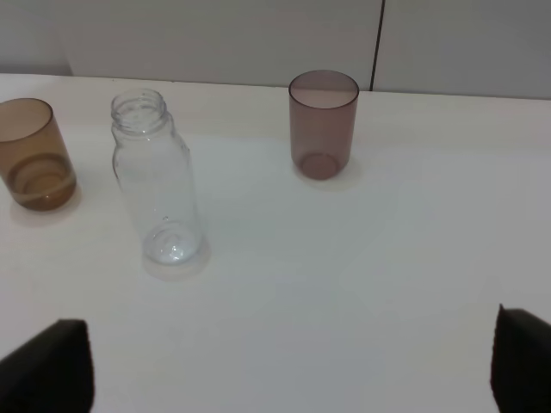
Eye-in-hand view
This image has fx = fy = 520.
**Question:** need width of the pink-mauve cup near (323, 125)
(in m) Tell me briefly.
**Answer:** Close to 0.063 meters.

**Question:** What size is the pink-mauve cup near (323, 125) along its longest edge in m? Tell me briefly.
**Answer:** Best guess, 0.111 meters.

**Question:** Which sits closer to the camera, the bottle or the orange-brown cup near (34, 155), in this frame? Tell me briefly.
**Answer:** Should be the bottle.

